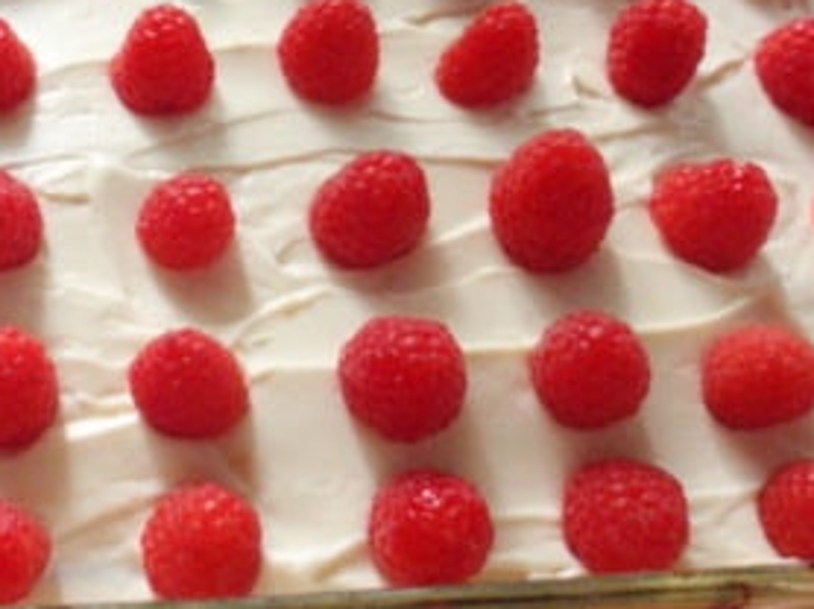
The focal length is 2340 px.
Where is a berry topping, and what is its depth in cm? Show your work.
Pixel: (402, 376)
Opposite edges: (344, 346), (458, 408)
Size in pixels = sqrt((458 - 344)^2 + (408 - 346)^2) = 130 px
Real size: about 2.0 cm
Depth = focal length * real size / size in pixels = 2340 * 2.0 / 130 = 36.0 cm
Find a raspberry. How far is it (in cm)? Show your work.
Pixel: (551, 203)
Opposite edges: (534, 270), (569, 130)
Size in pixels = sqrt((569 - 534)^2 + (270 - 130)^2) = 144 px
Real size: about 2.4 cm
Depth = focal length * real size / size in pixels = 2340 * 2.4 / 144 = 39.0 cm
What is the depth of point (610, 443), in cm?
37.0
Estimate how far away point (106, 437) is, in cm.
37.0
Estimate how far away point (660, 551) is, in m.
0.35
